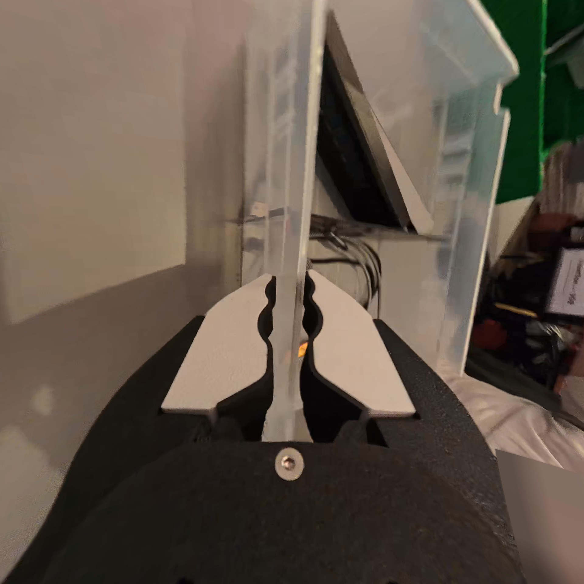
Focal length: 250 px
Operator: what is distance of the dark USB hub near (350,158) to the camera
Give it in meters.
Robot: 0.201m
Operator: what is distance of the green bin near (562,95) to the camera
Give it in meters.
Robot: 0.372m
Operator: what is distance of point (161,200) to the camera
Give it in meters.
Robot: 0.167m
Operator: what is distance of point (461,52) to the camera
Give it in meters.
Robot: 0.202m
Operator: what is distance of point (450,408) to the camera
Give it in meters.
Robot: 0.064m
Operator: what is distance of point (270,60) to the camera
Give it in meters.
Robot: 0.144m
